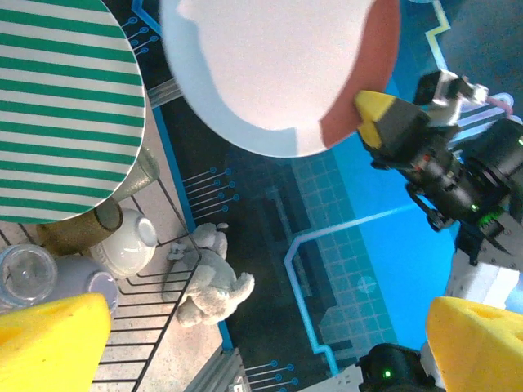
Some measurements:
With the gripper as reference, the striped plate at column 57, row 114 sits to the left.
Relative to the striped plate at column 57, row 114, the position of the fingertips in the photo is lower.
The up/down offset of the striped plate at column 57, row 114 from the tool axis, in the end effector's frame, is 0.5 centimetres up.
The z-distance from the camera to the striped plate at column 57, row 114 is 30.0 centimetres.
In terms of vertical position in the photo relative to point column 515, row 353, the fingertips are further up.
